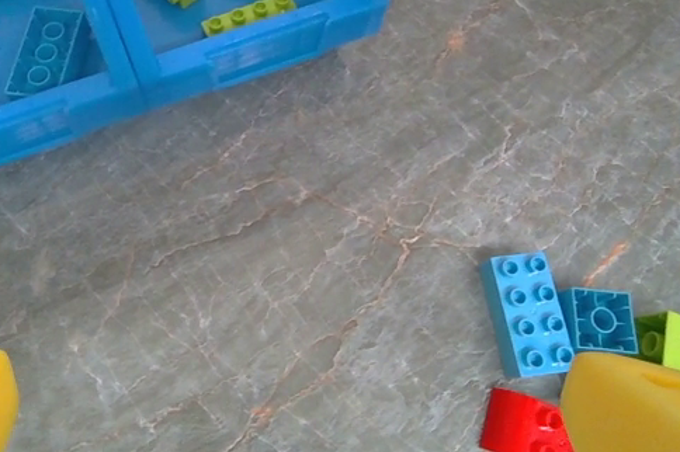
To get closer to the blue square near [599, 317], which way should the gripper slide sideways in the camera's view, right or left? -> right
After a horizontal flip (left swapped with right), which half of the image would the blue square be in, left or right? -> left
